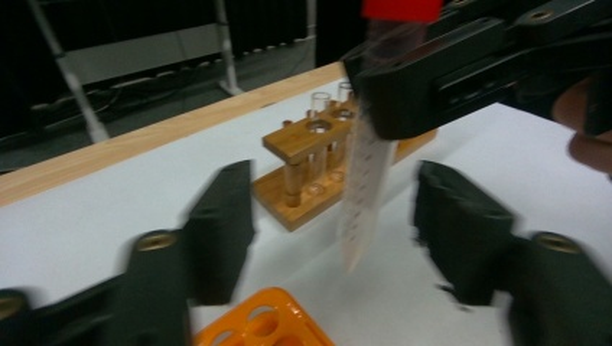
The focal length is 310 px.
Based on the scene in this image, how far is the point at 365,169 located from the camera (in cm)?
11.3

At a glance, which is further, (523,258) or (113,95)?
(113,95)

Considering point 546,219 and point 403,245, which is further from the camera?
point 546,219

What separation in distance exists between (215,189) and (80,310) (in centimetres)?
3.9

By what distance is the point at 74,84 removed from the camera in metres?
1.379

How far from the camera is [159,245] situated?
2.68 inches

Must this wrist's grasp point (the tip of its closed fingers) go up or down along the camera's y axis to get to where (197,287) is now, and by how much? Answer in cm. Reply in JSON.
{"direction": "down", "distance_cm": 2.2}

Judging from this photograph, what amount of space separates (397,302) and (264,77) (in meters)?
2.057

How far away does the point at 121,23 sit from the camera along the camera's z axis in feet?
5.368

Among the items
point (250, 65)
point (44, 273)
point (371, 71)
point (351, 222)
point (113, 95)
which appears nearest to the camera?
point (371, 71)

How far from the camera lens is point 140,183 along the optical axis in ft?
1.100

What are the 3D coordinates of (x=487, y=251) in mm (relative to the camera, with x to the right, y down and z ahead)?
(41, 18, 70)

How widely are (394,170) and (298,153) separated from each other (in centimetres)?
15.7

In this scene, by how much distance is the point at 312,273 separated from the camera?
0.253 meters

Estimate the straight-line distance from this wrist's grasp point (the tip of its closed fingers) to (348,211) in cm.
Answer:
1.7

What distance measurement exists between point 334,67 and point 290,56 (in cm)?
189.5

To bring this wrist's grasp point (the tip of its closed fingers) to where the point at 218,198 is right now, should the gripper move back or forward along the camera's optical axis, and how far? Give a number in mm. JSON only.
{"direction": "back", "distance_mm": 33}

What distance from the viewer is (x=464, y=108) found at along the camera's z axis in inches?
3.65

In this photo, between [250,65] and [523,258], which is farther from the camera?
[250,65]

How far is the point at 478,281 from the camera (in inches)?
2.91

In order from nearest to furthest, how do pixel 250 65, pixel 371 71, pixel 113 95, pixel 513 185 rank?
pixel 371 71 → pixel 513 185 → pixel 113 95 → pixel 250 65

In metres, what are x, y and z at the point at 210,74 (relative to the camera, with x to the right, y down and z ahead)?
(-0.658, -0.683, 2.142)

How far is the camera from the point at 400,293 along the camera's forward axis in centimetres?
23.9

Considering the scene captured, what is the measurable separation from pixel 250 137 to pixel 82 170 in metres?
0.209

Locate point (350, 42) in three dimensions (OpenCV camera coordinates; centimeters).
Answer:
(19.6, -58.7, 139.8)

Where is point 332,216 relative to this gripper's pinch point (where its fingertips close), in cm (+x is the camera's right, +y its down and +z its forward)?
(1.6, 3.4, 18.6)

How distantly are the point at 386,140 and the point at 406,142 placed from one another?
284mm
